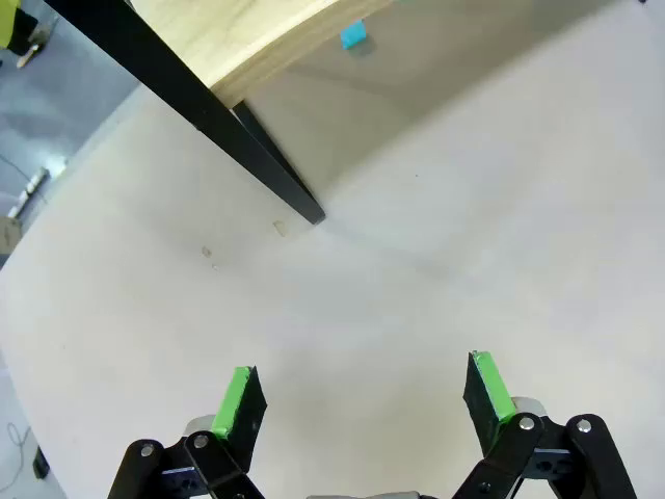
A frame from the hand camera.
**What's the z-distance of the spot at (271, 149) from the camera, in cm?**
26.3 centimetres

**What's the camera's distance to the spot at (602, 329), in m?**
0.207 metres

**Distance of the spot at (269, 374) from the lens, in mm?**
246 millimetres

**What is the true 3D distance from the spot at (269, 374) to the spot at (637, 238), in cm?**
27.8 centimetres

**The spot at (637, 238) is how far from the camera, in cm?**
20.8 centimetres

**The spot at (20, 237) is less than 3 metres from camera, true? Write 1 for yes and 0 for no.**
1

